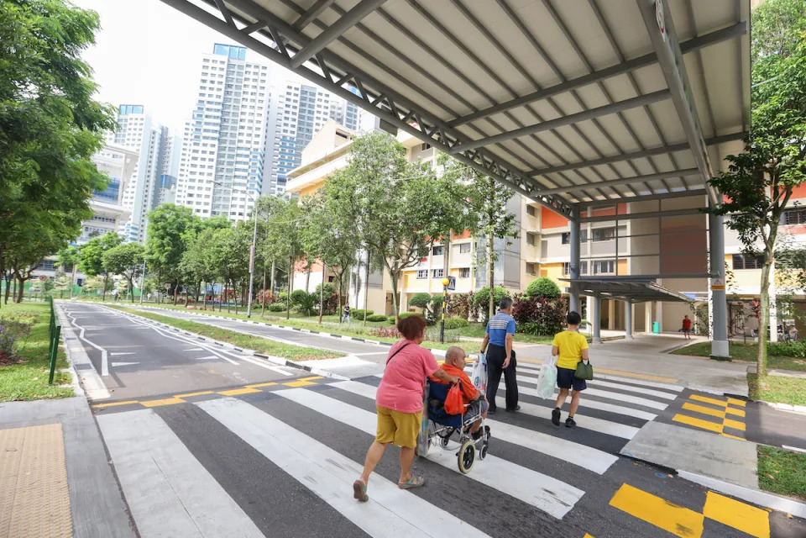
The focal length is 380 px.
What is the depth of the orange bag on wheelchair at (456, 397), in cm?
358.8
